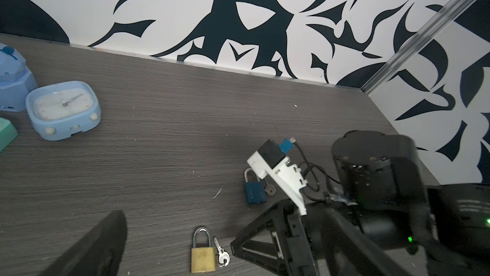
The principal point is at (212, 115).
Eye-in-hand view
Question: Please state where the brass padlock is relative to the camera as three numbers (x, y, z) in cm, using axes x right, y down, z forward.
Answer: (-2.6, 19.4, 28.5)

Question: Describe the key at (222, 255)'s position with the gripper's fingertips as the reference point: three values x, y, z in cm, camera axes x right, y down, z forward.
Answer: (0.3, 15.3, 20.4)

